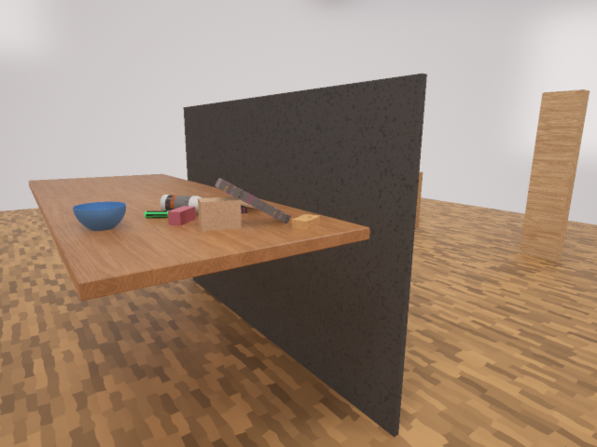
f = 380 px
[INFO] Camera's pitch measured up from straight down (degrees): 77
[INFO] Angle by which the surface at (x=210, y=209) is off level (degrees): 90
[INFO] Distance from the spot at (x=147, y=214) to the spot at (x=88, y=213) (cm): 17.3
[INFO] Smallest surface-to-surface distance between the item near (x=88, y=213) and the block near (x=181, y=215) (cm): 9.2
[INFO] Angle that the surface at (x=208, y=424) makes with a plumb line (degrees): 90
